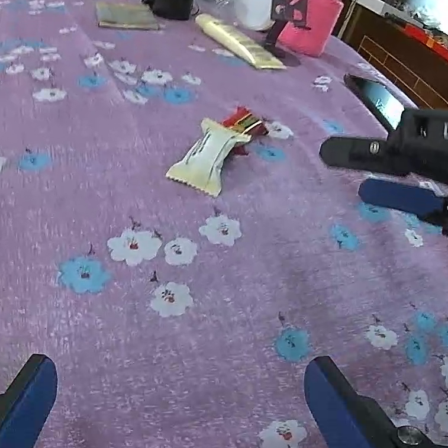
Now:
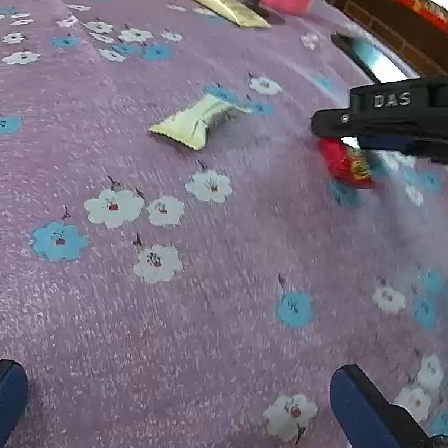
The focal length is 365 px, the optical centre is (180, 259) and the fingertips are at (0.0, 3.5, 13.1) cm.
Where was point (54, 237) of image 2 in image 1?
[80, 271]
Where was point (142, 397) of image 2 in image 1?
[152, 416]
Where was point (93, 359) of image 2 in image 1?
[111, 380]
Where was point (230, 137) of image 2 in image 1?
[242, 183]
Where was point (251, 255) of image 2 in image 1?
[255, 295]
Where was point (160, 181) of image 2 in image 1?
[176, 223]
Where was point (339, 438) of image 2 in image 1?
out of view
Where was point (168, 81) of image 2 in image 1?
[187, 125]
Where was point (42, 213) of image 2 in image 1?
[69, 248]
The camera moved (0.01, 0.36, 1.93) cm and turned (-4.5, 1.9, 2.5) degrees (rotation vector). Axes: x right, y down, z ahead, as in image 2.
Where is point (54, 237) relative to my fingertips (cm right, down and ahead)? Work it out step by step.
Same point in image 1: (80, 271)
Lens distortion: too large to triangulate
Depth by eye ≈ 14.6 cm
Right of the camera ≈ -5.2 cm
Down from the camera ≈ -0.9 cm
Offset = (right, down, depth) - fingertips = (-5.2, -0.9, 14.6) - (0.0, 3.5, 13.1) = (-5.2, -4.4, 1.5) cm
If I closed now, would that point be between the fingertips? no
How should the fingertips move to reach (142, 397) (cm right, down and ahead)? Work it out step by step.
Same point in image 1: (152, 416)
Lens distortion: too large to triangulate
Depth by eye ≈ 11.6 cm
Right of the camera ≈ -1.3 cm
Down from the camera ≈ 4.7 cm
Offset = (right, down, depth) - fingertips = (-1.3, 4.7, 11.6) - (0.0, 3.5, 13.1) = (-1.3, 1.2, -1.5) cm
If I closed now, would that point be between the fingertips? yes
